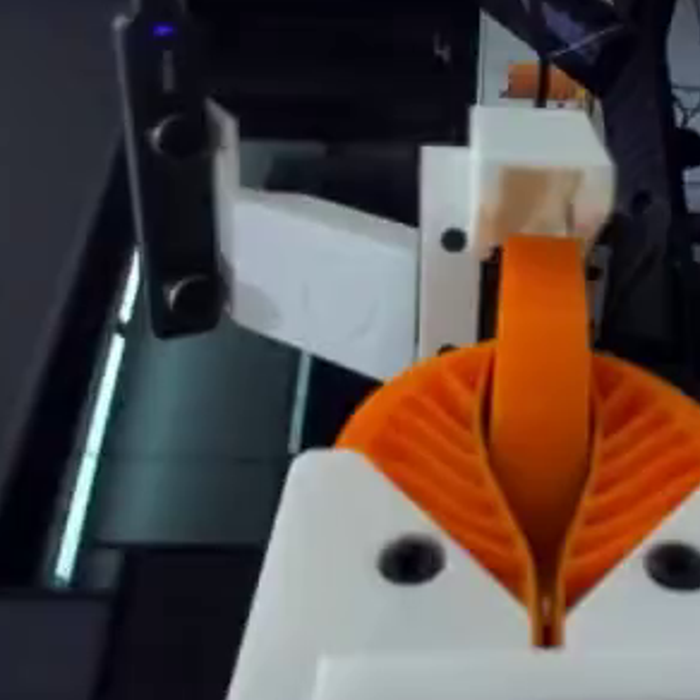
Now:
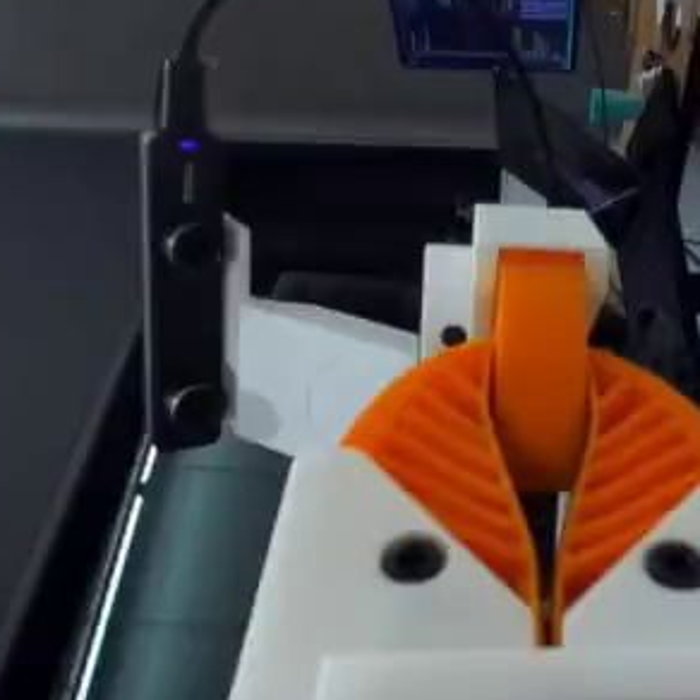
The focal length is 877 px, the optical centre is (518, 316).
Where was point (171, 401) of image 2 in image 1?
[169, 291]
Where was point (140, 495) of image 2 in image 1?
[120, 335]
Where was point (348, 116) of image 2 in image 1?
out of view
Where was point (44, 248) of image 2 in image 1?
[2, 85]
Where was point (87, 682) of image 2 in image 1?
[86, 514]
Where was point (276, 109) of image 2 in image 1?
out of view
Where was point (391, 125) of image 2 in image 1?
out of view
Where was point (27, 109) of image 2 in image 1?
out of view
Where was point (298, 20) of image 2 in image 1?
out of view
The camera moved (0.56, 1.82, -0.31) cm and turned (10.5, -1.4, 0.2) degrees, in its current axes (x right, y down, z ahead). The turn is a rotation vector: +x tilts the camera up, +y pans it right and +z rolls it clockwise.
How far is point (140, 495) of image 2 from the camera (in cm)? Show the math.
Same point in image 1: (120, 335)
Lens distortion: small
Without the rotation = (120, 335) rotated by (-10.5, 1.4, -0.2) degrees = (138, 499)
Parallax in y = 499 - 495 = 4 px, too small to triangulate
Depth by eye ~ 258.5 cm
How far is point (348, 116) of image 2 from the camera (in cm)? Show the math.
Same point in image 1: out of view, so can't triangulate
Depth by eye ~ 294.3 cm
